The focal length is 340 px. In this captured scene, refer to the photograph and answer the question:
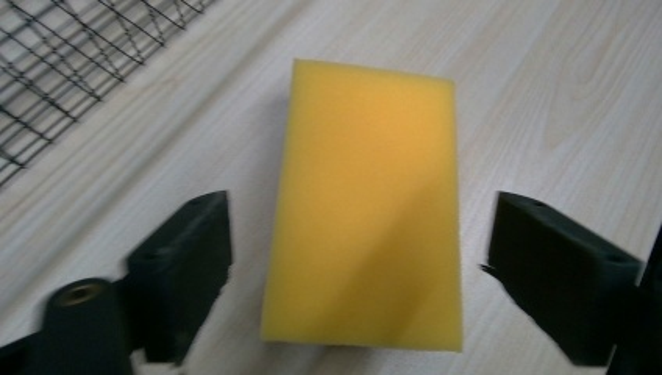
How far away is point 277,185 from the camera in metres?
0.15

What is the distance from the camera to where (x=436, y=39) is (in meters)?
0.19

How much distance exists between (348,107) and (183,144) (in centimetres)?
7.8

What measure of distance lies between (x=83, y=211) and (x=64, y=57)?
0.08 metres

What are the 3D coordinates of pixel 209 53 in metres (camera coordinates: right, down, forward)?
(-0.060, -0.067, 0.168)

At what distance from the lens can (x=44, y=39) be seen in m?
0.16

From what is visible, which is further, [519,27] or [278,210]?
[519,27]

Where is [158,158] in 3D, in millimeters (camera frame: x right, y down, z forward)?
(-77, -13, 151)

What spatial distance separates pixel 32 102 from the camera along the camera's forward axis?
0.492ft

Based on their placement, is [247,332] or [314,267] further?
[247,332]

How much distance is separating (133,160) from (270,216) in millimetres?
66

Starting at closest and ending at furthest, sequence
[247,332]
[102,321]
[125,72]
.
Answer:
1. [102,321]
2. [247,332]
3. [125,72]

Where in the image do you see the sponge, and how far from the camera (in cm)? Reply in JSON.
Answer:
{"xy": [363, 205], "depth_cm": 12.0}

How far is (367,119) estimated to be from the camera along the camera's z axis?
0.13m

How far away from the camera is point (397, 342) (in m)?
0.11

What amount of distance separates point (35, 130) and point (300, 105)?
11.8 centimetres

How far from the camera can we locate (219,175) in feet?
0.50

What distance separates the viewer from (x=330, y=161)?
124mm
